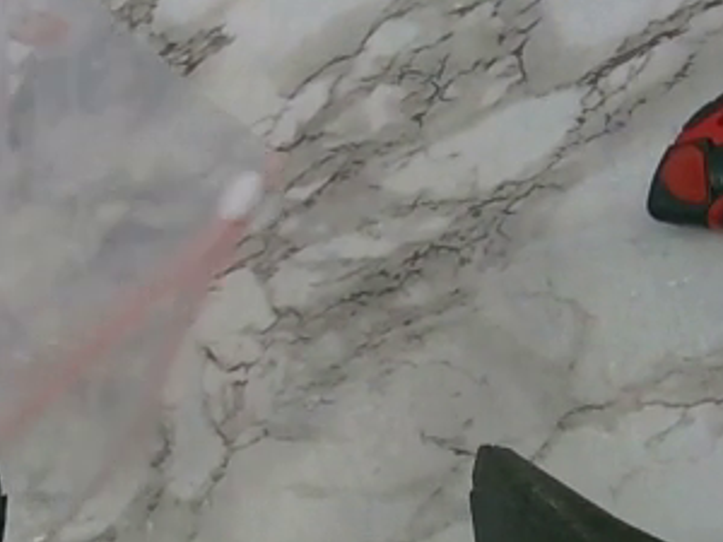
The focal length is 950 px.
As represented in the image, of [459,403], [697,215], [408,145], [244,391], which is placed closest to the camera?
[697,215]

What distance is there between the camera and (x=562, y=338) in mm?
305

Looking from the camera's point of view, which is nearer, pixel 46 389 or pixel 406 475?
pixel 406 475

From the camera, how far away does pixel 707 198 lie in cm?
27.1

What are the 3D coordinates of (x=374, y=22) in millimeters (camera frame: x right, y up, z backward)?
(4, 93, -368)

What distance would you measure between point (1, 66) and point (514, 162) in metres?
0.32

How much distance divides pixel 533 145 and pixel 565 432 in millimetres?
94

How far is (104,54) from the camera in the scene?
46.0 cm

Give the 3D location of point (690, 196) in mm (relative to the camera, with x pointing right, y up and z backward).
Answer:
(91, 20, -274)

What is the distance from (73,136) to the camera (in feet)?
1.53

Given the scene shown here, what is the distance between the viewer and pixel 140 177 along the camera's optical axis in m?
0.43

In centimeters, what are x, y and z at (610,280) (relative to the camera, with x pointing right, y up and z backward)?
(7.6, -0.3, -29.9)

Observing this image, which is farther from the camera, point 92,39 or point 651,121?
point 92,39

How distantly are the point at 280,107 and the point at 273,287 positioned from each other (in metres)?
0.07

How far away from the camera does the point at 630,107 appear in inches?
11.99

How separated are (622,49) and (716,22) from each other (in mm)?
28

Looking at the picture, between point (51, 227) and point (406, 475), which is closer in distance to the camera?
point (406, 475)

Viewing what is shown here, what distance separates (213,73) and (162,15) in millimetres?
49

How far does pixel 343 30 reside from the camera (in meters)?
0.38

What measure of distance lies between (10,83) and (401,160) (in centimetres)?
26.3

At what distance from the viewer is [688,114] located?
294 mm

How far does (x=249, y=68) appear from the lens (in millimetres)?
401

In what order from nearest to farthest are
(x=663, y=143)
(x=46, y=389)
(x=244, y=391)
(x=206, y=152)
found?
(x=663, y=143) < (x=244, y=391) < (x=206, y=152) < (x=46, y=389)
